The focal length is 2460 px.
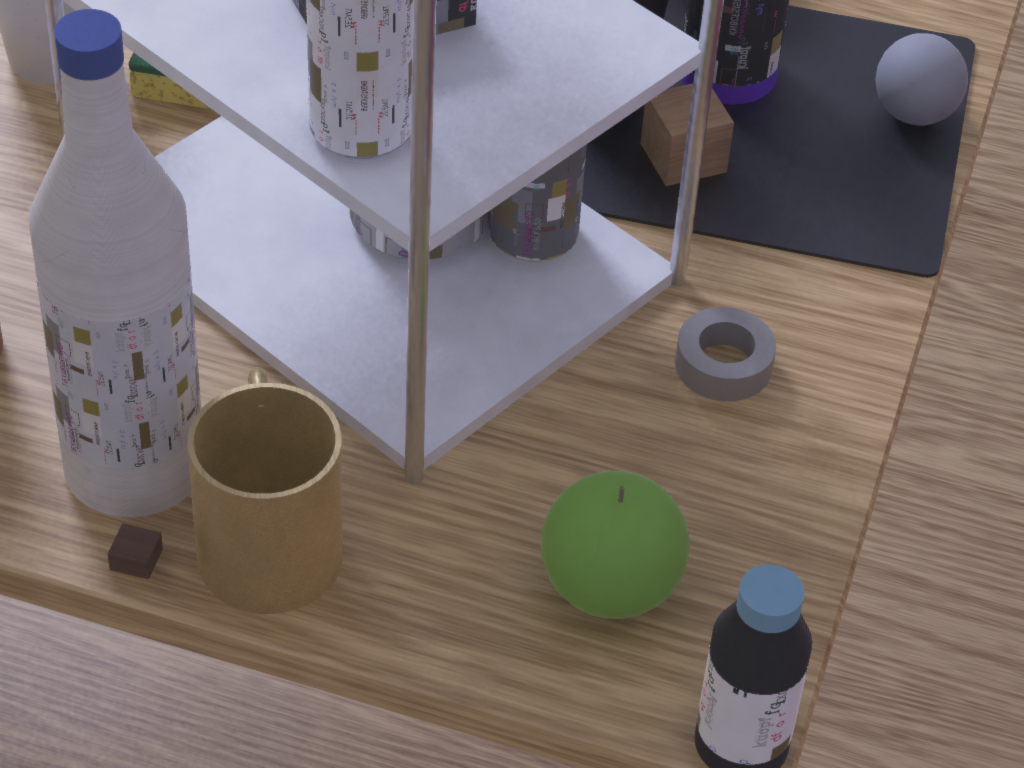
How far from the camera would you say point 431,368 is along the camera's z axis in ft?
4.50

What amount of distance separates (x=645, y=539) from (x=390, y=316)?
0.25m

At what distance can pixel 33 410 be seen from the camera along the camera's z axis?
135.3 cm

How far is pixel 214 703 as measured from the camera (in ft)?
7.34

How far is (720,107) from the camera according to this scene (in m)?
1.48

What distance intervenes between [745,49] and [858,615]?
3.105 feet

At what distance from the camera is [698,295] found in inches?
56.50

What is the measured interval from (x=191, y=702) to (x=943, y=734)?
2.257ft

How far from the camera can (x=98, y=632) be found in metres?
2.29

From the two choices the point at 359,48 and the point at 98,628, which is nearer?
the point at 359,48

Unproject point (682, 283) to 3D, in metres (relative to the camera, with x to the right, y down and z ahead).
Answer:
(0.100, -0.059, 1.439)

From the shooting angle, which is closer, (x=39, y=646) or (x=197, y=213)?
(x=197, y=213)

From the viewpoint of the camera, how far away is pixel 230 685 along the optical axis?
2.25m

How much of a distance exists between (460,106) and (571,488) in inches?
8.10

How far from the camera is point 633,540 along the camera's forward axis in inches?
48.26

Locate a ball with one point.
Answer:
[921, 79]

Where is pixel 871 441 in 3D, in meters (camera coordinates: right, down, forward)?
(0.200, 0.032, 1.364)

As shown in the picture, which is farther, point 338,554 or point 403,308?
point 403,308
